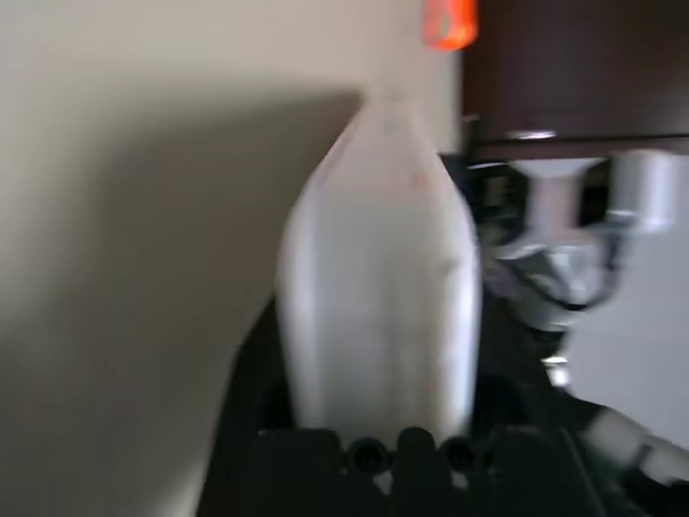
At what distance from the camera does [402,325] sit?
7.1cm

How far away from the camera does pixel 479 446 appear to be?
6.7 centimetres

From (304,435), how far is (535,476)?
1.34 inches

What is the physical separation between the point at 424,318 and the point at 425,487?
25 mm

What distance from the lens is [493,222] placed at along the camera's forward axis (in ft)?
0.93

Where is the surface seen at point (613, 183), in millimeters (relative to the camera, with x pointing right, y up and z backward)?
(152, 45, -242)

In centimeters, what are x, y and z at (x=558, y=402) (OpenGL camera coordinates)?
(3.7, -2.5, -7.4)

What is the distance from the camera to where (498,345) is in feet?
0.27

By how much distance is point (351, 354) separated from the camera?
73 mm

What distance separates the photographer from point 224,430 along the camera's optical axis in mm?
71

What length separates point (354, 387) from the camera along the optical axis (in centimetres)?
7.4

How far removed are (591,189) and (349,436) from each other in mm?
243

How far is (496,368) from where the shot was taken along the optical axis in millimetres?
78

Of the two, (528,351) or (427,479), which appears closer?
(427,479)

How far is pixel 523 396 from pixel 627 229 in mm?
213

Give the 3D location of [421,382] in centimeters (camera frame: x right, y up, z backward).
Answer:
(1.3, -2.0, -7.1)

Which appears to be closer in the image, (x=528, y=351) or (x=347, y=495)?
(x=347, y=495)

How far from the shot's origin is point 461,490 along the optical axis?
0.06 metres
